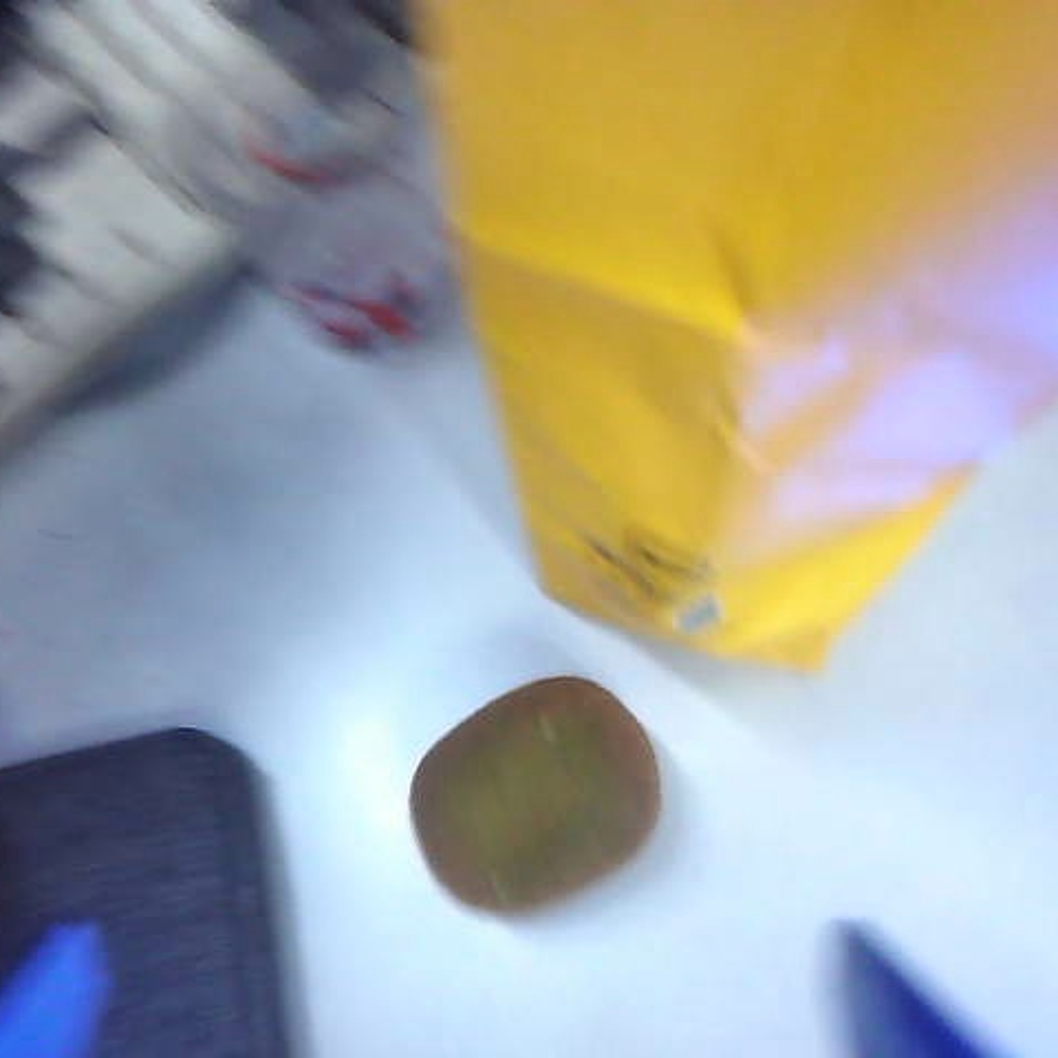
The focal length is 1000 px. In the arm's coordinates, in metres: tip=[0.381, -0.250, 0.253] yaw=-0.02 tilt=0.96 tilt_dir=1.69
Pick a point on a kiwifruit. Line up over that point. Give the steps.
Kiwifruit: pixel (536, 796)
Going straight down, the gripper lands at: (666, 985)
Offset right in the picture ≈ -0.029 m
Offset up in the picture ≈ 0.045 m
Picture right, in the arm's axes = (cos(yaw), sin(yaw)) = (cos(-0.02), sin(-0.02)) = (1.000, -0.020)
Picture up, in the arm's axes = (-sin(yaw), cos(yaw)) = (0.020, 1.000)
Move = offset right * picture right + offset up * picture up = -0.029 * (1.000, -0.020) + 0.045 * (0.020, 1.000) = (-0.028, 0.046) m
Goal = tip + move = (0.381, -0.250) + (-0.028, 0.046) = (0.353, -0.204) m
Length of the move = sqrt((-0.028)^2 + 0.046^2) = 0.054 m
Lined up before the move (within 0.02 m)? 0.054 >= 0.02, so no
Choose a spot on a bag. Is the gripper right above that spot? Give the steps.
Bag: pixel (774, 289)
Going straight down, the gripper lands at: (666, 985)
Offset right in the picture ≈ 0.036 m
Offset up in the picture ≈ 0.079 m
Picture right, in the arm's axes = (cos(yaw), sin(yaw)) = (cos(-0.02), sin(-0.02)) = (1.000, -0.020)
Picture up, in the arm's axes = (-sin(yaw), cos(yaw)) = (0.020, 1.000)
Move = offset right * picture right + offset up * picture up = 0.036 * (1.000, -0.020) + 0.079 * (0.020, 1.000) = (0.038, 0.078) m
Goal = tip + move = (0.381, -0.250) + (0.038, 0.078) = (0.419, -0.172) m
Length of the move = sqrt(0.038^2 + 0.078^2) = 0.087 m
Lined up (within 0.02 m)? 0.087 >= 0.02, so no
